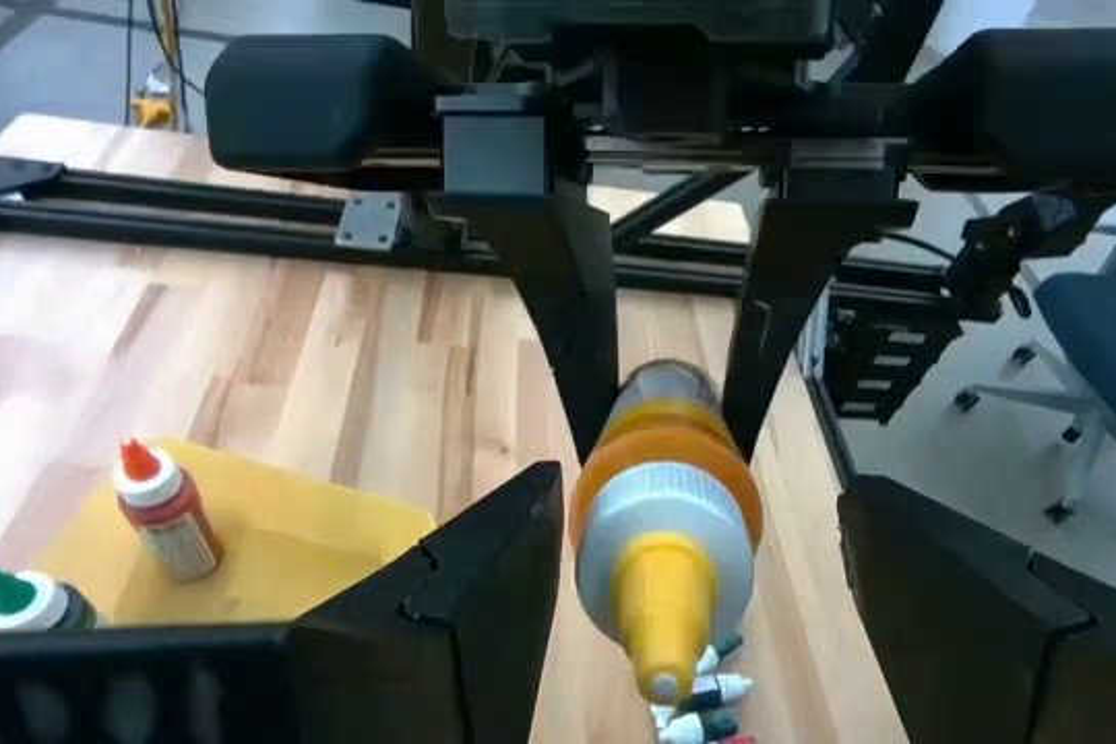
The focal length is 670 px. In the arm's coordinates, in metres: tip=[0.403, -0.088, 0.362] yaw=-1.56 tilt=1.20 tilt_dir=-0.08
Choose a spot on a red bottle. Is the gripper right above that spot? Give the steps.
Red bottle: at (153, 484)
Spot straight below the gripper: (710, 495)
Offset right in the picture ≈ -0.222 m
Offset up in the picture ≈ 0.150 m
Picture right, in the arm's axes = (cos(yaw), sin(yaw)) = (cos(-1.56), sin(-1.56)) = (0.011, -1.000)
Picture up, in the arm's axes = (-sin(yaw), cos(yaw)) = (1.000, 0.011)
Move = offset right × picture right + offset up × picture up = -0.222 × (0.011, -1.000) + 0.150 × (1.000, 0.011) = (0.148, 0.224) m
Target = tip + move = (0.403, -0.088) + (0.148, 0.224) = (0.551, 0.136) m
Distance to move = √(0.148² + 0.224²) = 0.268 m
Lined up (within 0.02 m)? 0.268 ≥ 0.02, so no
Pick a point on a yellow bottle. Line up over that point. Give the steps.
Yellow bottle: at (668, 507)
Spot straight below the gripper: (710, 495)
Offset right in the picture ≈ -0.009 m
Offset up in the picture ≈ -0.009 m
Picture right, in the arm's axes = (cos(yaw), sin(yaw)) = (cos(-1.56), sin(-1.56)) = (0.011, -1.000)
Picture up, in the arm's axes = (-sin(yaw), cos(yaw)) = (1.000, 0.011)
Move = offset right × picture right + offset up × picture up = -0.009 × (0.011, -1.000) + (-0.009) × (1.000, 0.011) = (-0.009, 0.009) m
Target = tip + move = (0.403, -0.088) + (-0.009, 0.009) = (0.394, -0.079) m
Distance to move = √((-0.009)² + 0.009²) = 0.013 m
Lined up before the move (within 0.02 m)? 0.013 < 0.02, so yes
